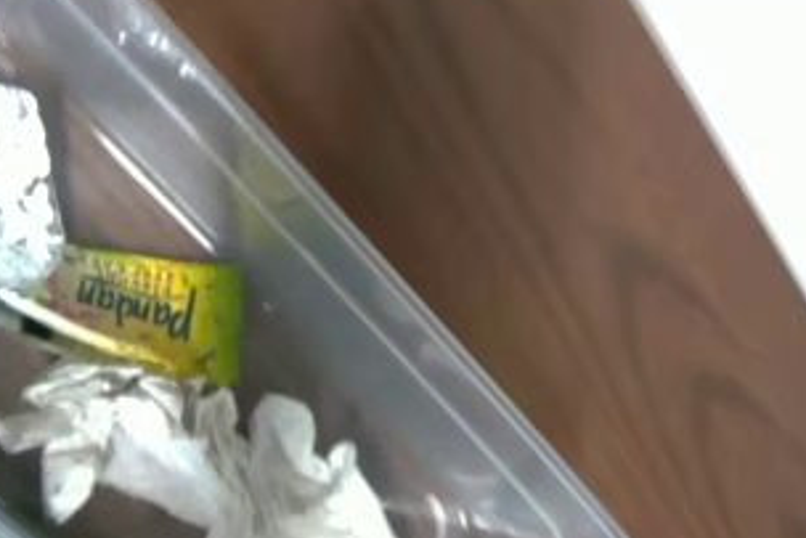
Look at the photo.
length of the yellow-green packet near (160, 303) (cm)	7
